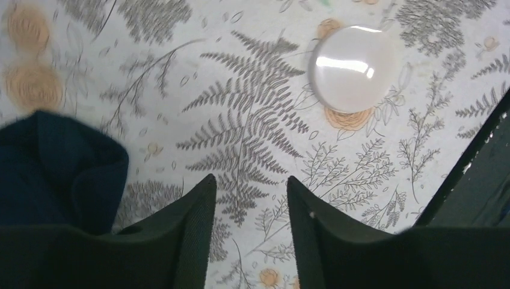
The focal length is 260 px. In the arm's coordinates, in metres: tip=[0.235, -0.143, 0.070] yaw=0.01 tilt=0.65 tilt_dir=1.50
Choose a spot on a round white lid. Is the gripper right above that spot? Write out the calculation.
Round white lid: pixel (353, 63)
Where the gripper would land: (248, 152)
Offset right in the image ≈ 0.080 m
Offset up in the image ≈ 0.069 m
Image right, in the arm's axes = (cos(yaw), sin(yaw)) = (cos(0.01), sin(0.01)) = (1.000, 0.010)
Image up, in the arm's axes = (-sin(yaw), cos(yaw)) = (-0.010, 1.000)
Move = offset right × image right + offset up × image up = 0.080 × (1.000, 0.010) + 0.069 × (-0.010, 1.000) = (0.079, 0.070) m
New position = tip + move = (0.235, -0.143) + (0.079, 0.070) = (0.314, -0.073) m
Length of the move = √(0.079² + 0.070²) = 0.106 m
Lined up (within 0.02 m)? 0.106 ≥ 0.02, so no
